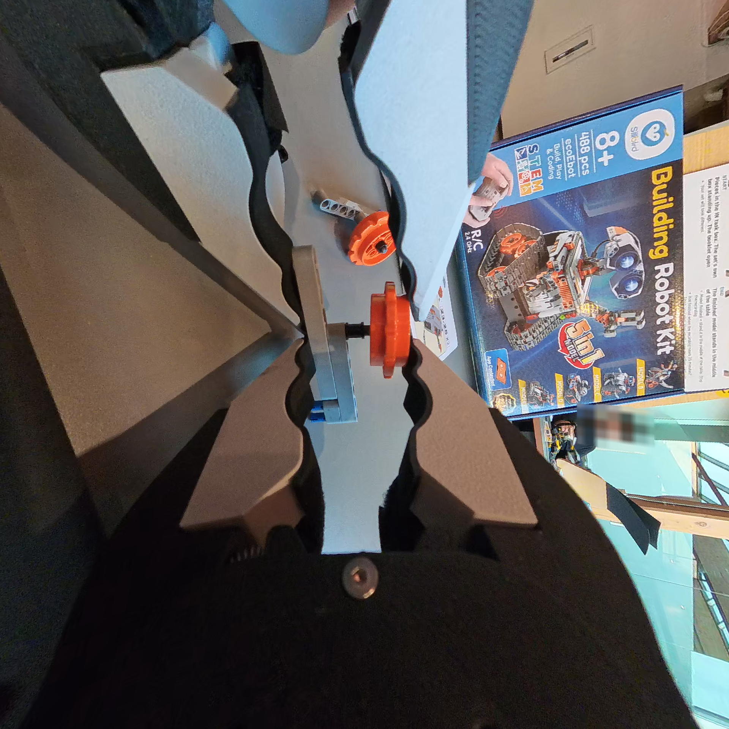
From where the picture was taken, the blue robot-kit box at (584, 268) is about 343 mm away.
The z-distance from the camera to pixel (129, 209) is 99 mm.
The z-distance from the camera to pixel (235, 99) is 71 mm.
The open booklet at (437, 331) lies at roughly 321 mm from the camera.
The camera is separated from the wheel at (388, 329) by 113 mm.
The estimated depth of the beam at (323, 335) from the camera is 126 mm.
